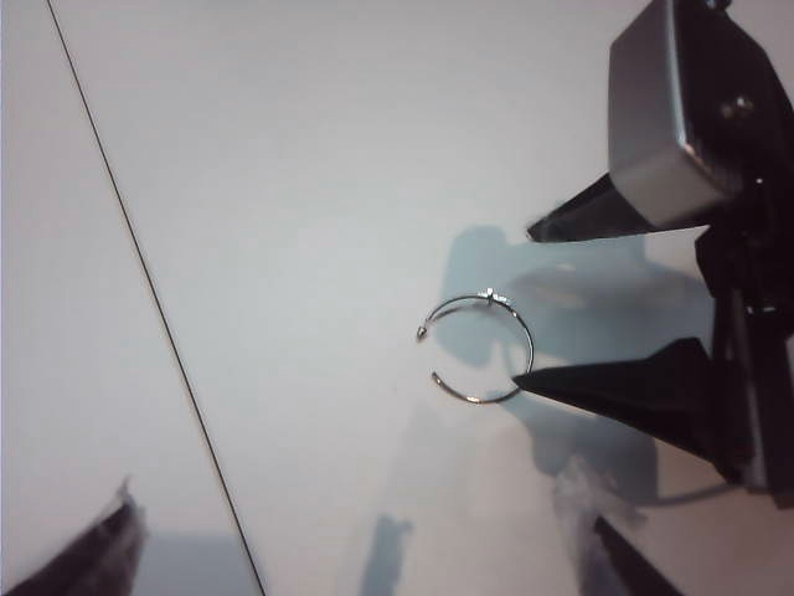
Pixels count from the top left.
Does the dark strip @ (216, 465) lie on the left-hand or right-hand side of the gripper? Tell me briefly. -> Left!
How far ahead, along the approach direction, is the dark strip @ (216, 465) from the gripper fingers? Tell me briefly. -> 10.4 centimeters from the fingertips.
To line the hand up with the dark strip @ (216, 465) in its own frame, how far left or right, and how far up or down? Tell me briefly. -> Move the gripper 7.0 centimeters left and 9.2 centimeters down.
